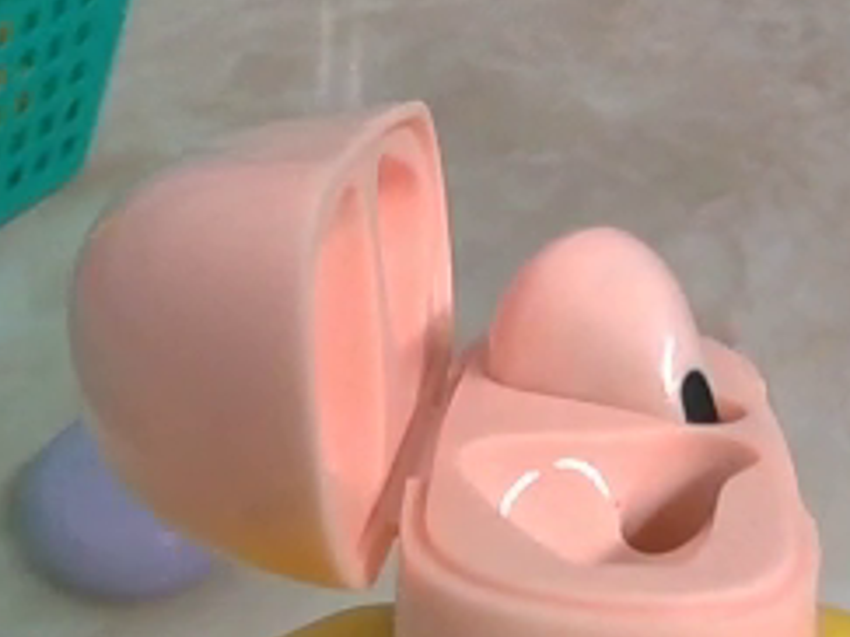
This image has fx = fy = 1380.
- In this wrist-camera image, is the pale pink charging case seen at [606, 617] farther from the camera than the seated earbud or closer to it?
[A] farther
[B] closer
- B
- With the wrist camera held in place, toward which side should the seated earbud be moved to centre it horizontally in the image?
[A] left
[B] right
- A
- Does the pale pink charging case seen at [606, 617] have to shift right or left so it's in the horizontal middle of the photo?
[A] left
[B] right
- A
